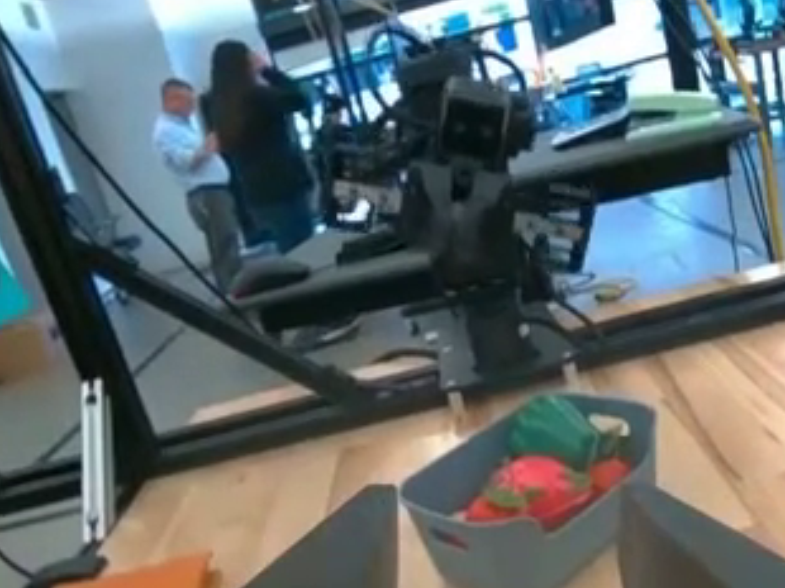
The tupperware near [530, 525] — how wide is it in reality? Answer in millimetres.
163
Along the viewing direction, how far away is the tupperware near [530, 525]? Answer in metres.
0.430
